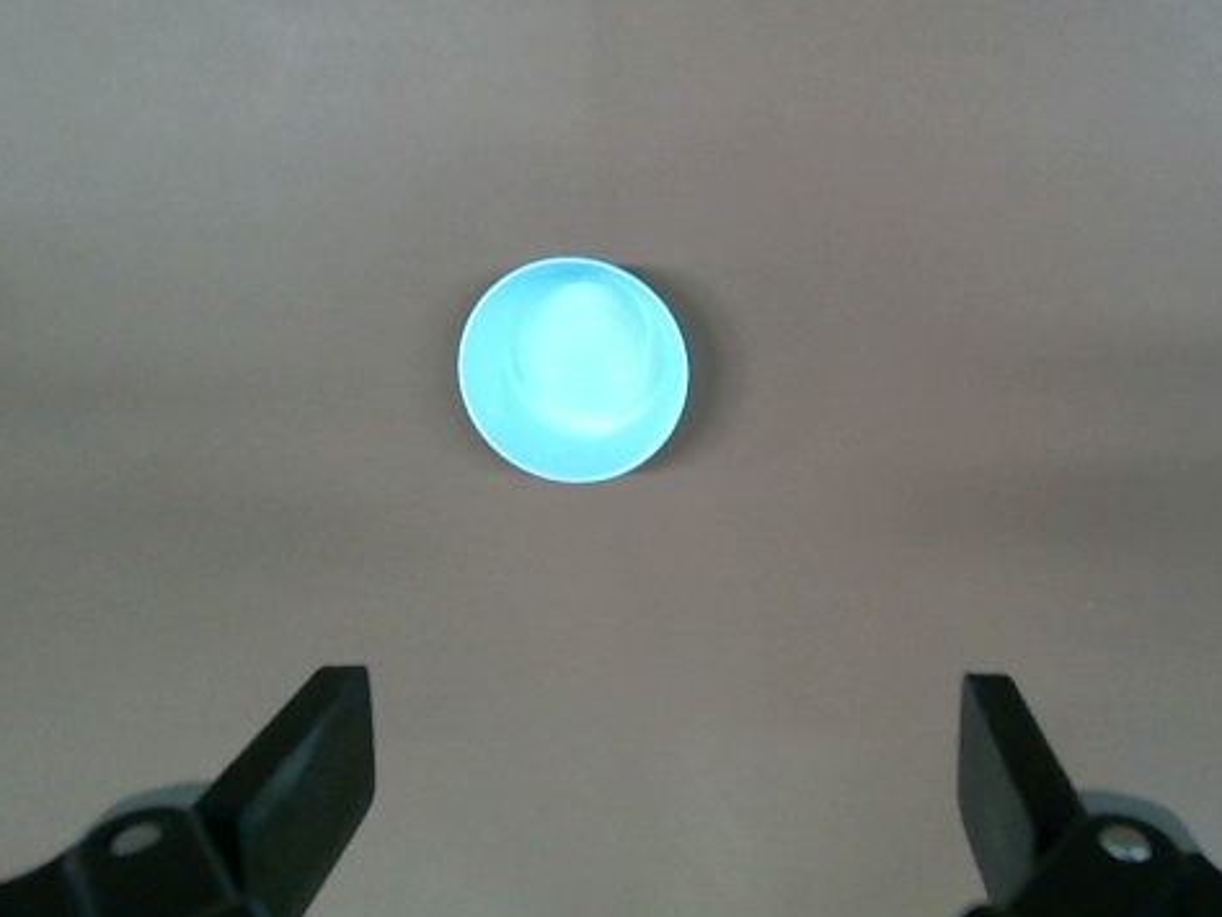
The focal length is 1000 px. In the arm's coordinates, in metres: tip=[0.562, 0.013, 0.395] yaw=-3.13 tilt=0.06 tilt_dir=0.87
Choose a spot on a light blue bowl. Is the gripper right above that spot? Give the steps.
Light blue bowl: pixel (572, 365)
Where the gripper would land: (742, 323)
Error right in the image: about -0.095 m
Error up in the image: about -0.023 m
Image right, in the arm's axes = (cos(yaw), sin(yaw)) = (cos(-3.13), sin(-3.13)) = (-1.000, -0.012)
Image up, in the arm's axes = (-sin(yaw), cos(yaw)) = (0.012, -1.000)
Move = error right * image right + error up * image up = -0.095 * (-1.000, -0.012) + (-0.023) * (0.012, -1.000) = (0.095, 0.024) m
New position = tip + move = (0.562, 0.013) + (0.095, 0.024) = (0.657, 0.037) m
Distance to move = sqrt(0.095^2 + 0.024^2) = 0.098 m
Lined up (within 0.02 m)? 0.098 >= 0.02, so no
